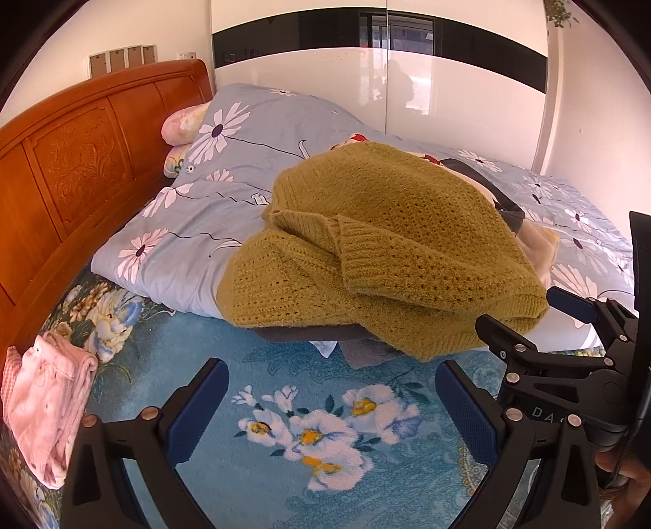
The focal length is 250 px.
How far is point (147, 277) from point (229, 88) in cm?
75.9

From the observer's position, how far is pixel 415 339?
0.753 ft

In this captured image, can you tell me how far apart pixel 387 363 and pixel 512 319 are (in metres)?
0.176

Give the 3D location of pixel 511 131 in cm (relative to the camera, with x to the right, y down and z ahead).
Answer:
(114.6, -97.0, 103.2)

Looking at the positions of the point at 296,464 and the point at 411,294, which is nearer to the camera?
the point at 411,294

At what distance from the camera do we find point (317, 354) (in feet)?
1.126

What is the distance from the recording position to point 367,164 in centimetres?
27.8

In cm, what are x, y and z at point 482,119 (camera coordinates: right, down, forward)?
(92.4, -100.7, 104.7)

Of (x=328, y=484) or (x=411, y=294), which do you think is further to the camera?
(x=328, y=484)

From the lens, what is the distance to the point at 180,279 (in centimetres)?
37.6

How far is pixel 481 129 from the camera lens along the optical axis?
1093 mm

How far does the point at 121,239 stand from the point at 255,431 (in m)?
0.540

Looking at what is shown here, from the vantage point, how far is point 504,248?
0.239 meters

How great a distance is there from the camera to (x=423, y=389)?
0.963 feet

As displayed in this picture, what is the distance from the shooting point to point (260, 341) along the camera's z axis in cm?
36.2

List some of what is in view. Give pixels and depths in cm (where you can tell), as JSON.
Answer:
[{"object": "olive-green knitted sweater", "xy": [391, 252], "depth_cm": 20.0}, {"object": "folded pink garment", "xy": [45, 411]}, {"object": "wooden headboard", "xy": [73, 163]}, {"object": "blue floral sheet", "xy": [244, 468], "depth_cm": 23.0}, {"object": "light blue daisy duvet", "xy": [228, 191], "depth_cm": 55.5}]

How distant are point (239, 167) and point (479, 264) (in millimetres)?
650
